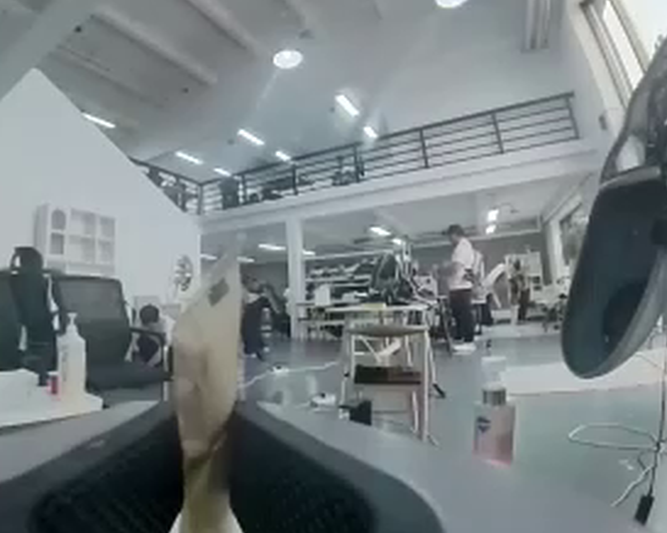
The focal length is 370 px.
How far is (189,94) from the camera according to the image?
7.75m

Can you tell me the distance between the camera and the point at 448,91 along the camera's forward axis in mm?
6072

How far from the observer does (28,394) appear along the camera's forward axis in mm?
1037

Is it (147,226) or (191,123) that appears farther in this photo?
(191,123)

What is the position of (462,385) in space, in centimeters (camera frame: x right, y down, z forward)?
(114.5, 102.3, 329.2)

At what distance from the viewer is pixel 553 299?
6.81 metres

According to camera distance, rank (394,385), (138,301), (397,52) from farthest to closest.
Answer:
1. (397,52)
2. (138,301)
3. (394,385)

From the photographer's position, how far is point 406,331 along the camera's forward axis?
5.816 feet

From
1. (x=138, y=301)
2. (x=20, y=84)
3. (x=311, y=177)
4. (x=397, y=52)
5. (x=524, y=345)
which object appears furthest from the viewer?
(x=311, y=177)

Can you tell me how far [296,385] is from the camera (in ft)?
11.30

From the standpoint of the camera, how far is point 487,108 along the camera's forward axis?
5.86m

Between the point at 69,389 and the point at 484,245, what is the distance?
7.53 meters

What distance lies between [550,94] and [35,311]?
7.10 meters

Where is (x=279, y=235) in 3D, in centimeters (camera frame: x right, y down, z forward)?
(-104.7, -60.0, 732.6)

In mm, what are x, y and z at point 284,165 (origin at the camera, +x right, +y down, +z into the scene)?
(-943, -2070, 7370)

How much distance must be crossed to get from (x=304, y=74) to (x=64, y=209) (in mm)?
5457

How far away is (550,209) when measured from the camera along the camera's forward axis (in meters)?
6.87

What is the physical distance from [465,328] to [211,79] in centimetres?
695.7

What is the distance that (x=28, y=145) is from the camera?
2.99 meters

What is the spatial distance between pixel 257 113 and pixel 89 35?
382.7cm

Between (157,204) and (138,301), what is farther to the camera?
(157,204)

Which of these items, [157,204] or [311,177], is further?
[311,177]

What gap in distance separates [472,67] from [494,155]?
1588 mm
